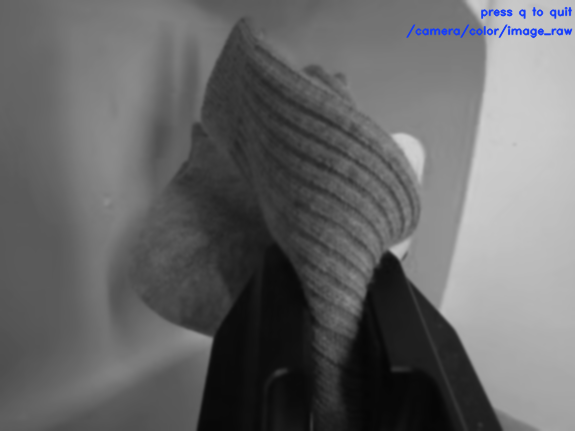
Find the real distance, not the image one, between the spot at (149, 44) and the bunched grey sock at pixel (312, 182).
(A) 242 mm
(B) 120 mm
(B)

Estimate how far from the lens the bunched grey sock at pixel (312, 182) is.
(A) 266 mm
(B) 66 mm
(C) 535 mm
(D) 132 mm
(B)

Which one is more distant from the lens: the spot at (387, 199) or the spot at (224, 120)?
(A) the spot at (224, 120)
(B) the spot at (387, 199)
(A)

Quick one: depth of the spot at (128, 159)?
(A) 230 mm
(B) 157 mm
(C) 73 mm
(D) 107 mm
(B)

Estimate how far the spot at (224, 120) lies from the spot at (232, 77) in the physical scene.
11 mm

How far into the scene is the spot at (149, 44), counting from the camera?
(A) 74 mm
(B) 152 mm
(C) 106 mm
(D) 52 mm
(B)

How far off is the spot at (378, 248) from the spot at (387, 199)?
8 mm

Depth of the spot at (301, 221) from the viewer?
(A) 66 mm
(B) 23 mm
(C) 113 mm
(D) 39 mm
(A)

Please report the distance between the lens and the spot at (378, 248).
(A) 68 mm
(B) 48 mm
(A)

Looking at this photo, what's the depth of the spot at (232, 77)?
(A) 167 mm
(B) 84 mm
(B)

